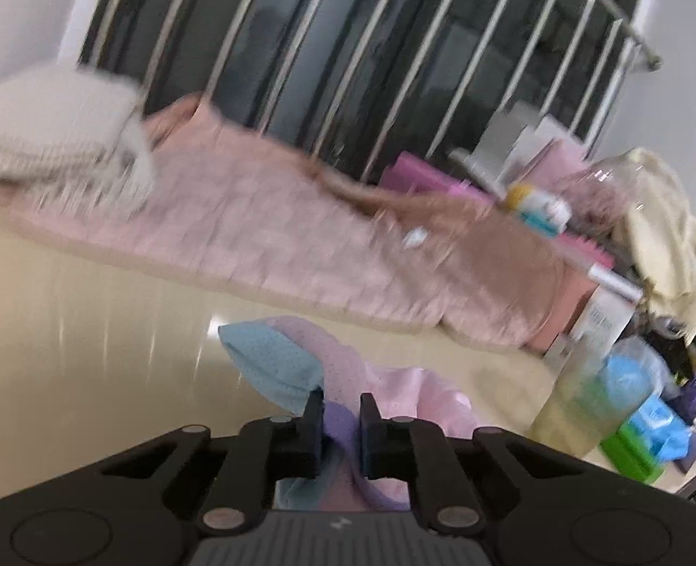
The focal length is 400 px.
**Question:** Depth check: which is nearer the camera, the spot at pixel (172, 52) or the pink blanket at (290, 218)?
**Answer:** pink blanket at (290, 218)

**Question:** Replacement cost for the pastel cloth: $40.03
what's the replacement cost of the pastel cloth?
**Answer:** The replacement cost is $40.03.

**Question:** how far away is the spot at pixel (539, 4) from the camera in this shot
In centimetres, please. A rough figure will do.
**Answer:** 81

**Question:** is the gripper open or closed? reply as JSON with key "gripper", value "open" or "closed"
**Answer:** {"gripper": "open"}

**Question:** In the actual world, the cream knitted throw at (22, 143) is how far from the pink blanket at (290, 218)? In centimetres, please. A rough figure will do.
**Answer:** 39

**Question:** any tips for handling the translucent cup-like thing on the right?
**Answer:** Grip it gently around the sides and keep it upright, in case it's fragile or has something in it.

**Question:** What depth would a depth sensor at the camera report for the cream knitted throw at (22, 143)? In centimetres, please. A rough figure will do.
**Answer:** 31

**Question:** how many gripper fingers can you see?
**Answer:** There are two gripper fingers in view.

